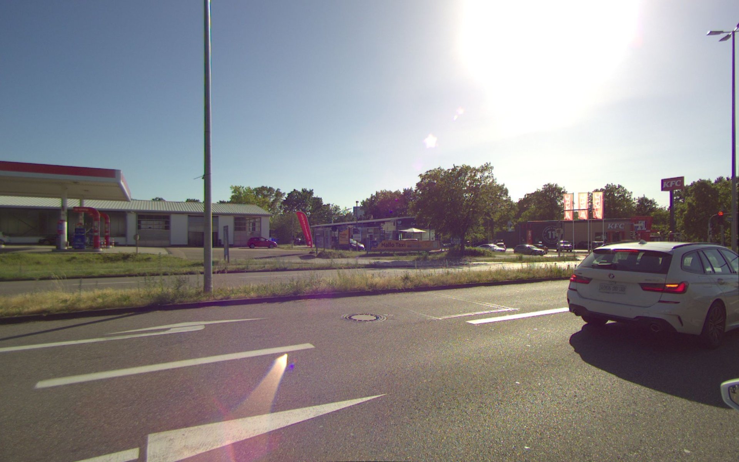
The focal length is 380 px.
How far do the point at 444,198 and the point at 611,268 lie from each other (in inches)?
1114

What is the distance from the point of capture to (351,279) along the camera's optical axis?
396 inches

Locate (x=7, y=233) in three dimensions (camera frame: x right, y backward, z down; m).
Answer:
(-41.01, -42.56, -0.08)

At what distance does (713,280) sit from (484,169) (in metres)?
31.6

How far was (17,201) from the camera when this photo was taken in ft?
142

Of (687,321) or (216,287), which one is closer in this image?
(687,321)

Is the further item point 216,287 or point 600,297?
point 216,287

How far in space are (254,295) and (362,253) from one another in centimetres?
2571

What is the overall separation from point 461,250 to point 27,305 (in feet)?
106

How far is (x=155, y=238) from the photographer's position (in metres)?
50.1

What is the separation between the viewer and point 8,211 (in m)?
42.7

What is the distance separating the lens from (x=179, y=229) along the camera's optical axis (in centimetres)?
5141

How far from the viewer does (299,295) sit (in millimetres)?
8842

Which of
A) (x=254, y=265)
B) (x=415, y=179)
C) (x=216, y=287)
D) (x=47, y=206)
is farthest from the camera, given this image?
(x=47, y=206)

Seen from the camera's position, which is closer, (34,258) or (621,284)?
(621,284)

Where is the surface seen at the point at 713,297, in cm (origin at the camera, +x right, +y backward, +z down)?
(486, -539, 88)

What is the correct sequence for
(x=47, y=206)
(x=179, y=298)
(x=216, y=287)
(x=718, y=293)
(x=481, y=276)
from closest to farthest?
(x=718, y=293), (x=179, y=298), (x=216, y=287), (x=481, y=276), (x=47, y=206)

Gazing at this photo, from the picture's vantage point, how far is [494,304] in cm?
813

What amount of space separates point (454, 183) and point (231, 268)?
22.0 meters

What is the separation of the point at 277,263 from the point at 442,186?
17372 millimetres

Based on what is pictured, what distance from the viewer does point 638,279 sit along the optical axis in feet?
17.2

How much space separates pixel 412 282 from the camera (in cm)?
1076

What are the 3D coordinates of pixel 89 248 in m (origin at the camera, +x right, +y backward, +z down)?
(-22.36, -29.89, 1.12)
